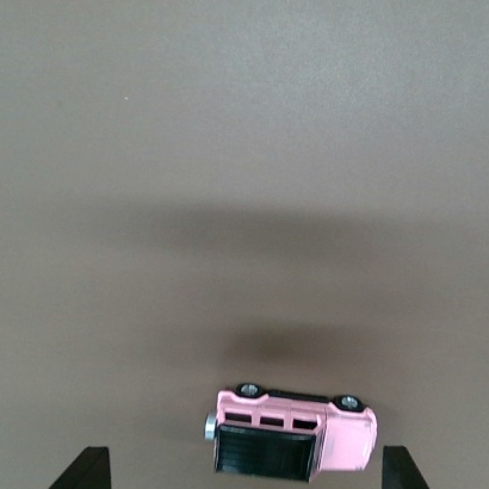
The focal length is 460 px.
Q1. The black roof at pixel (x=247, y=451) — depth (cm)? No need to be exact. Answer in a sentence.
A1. The black roof at pixel (x=247, y=451) sits 33 centimetres from the camera.

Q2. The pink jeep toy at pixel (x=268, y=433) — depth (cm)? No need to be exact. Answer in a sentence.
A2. The pink jeep toy at pixel (x=268, y=433) sits 33 centimetres from the camera.

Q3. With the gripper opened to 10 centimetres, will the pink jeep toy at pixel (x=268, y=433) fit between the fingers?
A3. yep

